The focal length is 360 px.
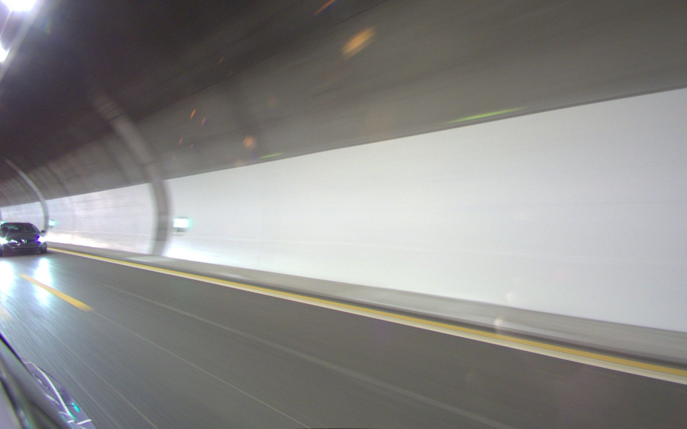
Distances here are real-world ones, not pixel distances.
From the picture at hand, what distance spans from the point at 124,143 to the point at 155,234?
12.5 ft

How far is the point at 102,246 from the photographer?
18.9 meters

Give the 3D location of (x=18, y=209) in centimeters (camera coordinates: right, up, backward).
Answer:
(-3008, 32, -3359)

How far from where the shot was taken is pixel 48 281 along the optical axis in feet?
29.1

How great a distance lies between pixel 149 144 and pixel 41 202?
845 inches

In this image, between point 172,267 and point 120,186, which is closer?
point 172,267

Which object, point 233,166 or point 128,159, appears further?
point 128,159

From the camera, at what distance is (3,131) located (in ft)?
67.3

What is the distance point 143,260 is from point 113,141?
555 centimetres

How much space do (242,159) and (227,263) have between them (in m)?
3.17

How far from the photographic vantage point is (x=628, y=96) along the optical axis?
478 centimetres

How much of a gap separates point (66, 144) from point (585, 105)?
842 inches

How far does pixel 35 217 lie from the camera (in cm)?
2996

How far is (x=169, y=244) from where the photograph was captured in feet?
46.3

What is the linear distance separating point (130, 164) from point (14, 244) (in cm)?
744

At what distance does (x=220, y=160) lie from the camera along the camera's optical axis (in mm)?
11243

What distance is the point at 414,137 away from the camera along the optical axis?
6.88 m

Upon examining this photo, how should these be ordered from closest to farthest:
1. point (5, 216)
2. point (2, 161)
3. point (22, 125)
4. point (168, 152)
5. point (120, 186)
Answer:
point (168, 152) → point (120, 186) → point (22, 125) → point (2, 161) → point (5, 216)

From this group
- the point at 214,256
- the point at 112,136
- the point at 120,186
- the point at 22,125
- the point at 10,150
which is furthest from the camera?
the point at 10,150

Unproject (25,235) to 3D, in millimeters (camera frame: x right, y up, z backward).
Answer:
(-15424, -1070, -17589)

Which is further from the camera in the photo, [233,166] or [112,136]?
[112,136]

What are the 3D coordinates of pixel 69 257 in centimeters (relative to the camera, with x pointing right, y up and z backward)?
(-1123, -180, -1494)

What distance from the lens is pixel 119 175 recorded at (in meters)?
16.7
